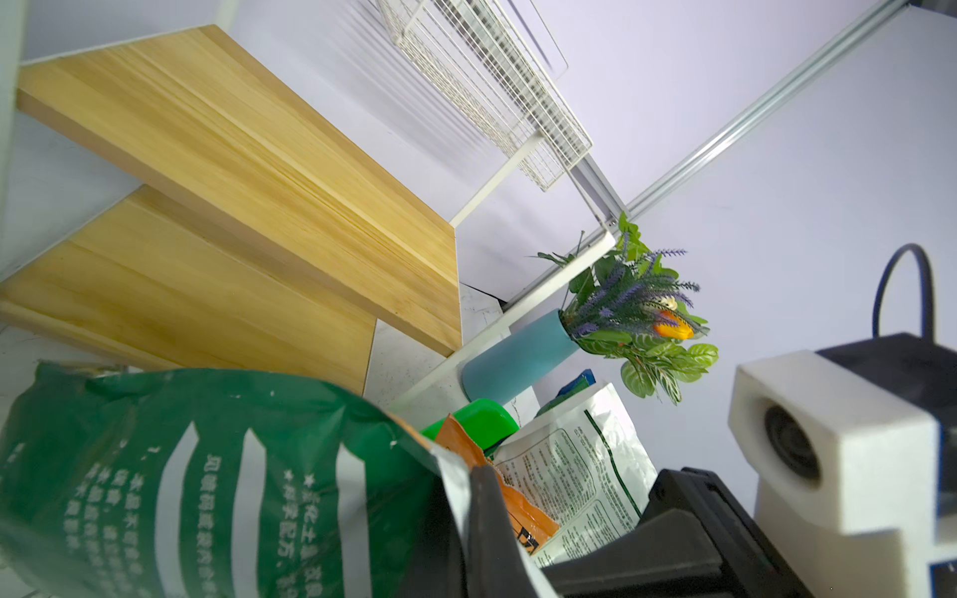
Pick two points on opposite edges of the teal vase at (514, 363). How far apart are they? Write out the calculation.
Actual span ≈ 21.1 cm
Edge pixels: (467, 396), (564, 329)
Span in the image = sqrt((564 - 467)^2 + (396 - 329)^2) = 118 px
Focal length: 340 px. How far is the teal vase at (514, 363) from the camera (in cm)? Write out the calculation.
Depth = focal length * actual span / span in the image = 340 * 21.1 / 118 = 60.8 cm
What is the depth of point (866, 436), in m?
0.072
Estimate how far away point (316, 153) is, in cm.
30.2
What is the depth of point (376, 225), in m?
0.308
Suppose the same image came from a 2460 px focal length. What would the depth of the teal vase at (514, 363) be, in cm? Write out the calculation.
Depth = focal length * actual span / span in the image = 2460 * 21.1 / 118 = 439.9 cm
